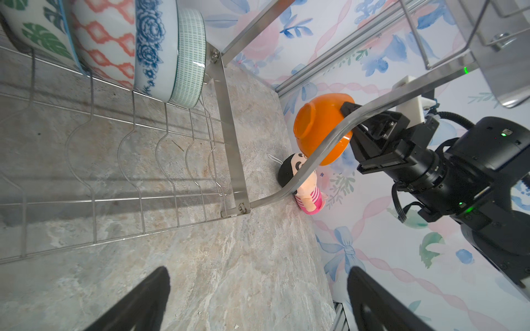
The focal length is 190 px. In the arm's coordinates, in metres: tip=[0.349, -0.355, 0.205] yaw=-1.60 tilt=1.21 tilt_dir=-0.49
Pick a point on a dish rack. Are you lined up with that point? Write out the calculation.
Dish rack: at (192, 203)
Spot straight below the gripper: (124, 283)
Error right in the picture ≈ 0.061 m
Error up in the picture ≈ 0.101 m
Picture right, in the arm's axes = (cos(yaw), sin(yaw)) = (cos(-1.60), sin(-1.60)) = (-0.029, -1.000)
Picture up, in the arm's axes = (-sin(yaw), cos(yaw)) = (1.000, -0.029)
Move = error right × picture right + error up × picture up = 0.061 × (-0.029, -1.000) + 0.101 × (1.000, -0.029) = (0.099, -0.064) m
Target = tip + move = (0.349, -0.355) + (0.099, -0.064) = (0.448, -0.419) m
Distance to move = √(0.099² + (-0.064)²) = 0.118 m
Lined up (within 0.02 m)? 0.118 ≥ 0.02, so no
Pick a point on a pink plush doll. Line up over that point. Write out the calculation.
Pink plush doll: at (308, 194)
Spot straight below the gripper: (124, 283)
Error right in the picture ≈ 0.349 m
Error up in the picture ≈ 0.190 m
Picture right, in the arm's axes = (cos(yaw), sin(yaw)) = (cos(-1.60), sin(-1.60)) = (-0.029, -1.000)
Picture up, in the arm's axes = (-sin(yaw), cos(yaw)) = (1.000, -0.029)
Move = error right × picture right + error up × picture up = 0.349 × (-0.029, -1.000) + 0.190 × (1.000, -0.029) = (0.180, -0.355) m
Target = tip + move = (0.349, -0.355) + (0.180, -0.355) = (0.529, -0.710) m
Distance to move = √(0.180² + (-0.355)²) = 0.398 m
Already lined up (within 0.02 m)? 0.398 ≥ 0.02, so no
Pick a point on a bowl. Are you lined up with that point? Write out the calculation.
Bowl: at (157, 17)
Spot straight below the gripper: (124, 283)
Error right in the picture ≈ -0.080 m, ignoring height (the point only appears right of the landing spot because of the viewpoint)
Error up in the picture ≈ 0.201 m
Picture right, in the arm's axes = (cos(yaw), sin(yaw)) = (cos(-1.60), sin(-1.60)) = (-0.029, -1.000)
Picture up, in the arm's axes = (-sin(yaw), cos(yaw)) = (1.000, -0.029)
Move = error right × picture right + error up × picture up = -0.080 × (-0.029, -1.000) + 0.201 × (1.000, -0.029) = (0.203, 0.074) m
Target = tip + move = (0.349, -0.355) + (0.203, 0.074) = (0.552, -0.281) m
Distance to move = √(0.203² + 0.074²) = 0.216 m
Lined up (within 0.02 m)? 0.216 ≥ 0.02, so no
